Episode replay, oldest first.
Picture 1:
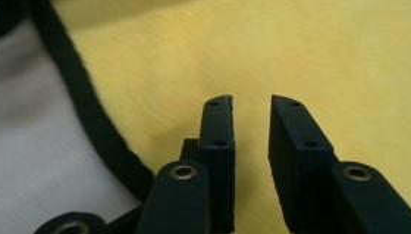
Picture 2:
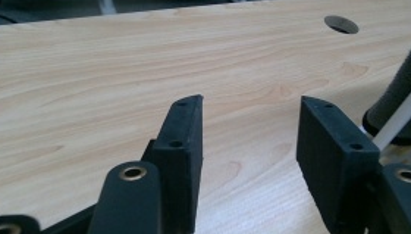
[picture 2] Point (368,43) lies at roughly 0.407 m from the camera.
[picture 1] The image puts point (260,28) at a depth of 0.162 m.
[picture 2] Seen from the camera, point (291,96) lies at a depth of 0.309 m.
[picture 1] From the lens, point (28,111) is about 0.125 m away.
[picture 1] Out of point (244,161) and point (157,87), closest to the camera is point (244,161).
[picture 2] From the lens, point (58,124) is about 0.251 m away.
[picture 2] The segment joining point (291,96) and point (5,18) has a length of 1.540 m.
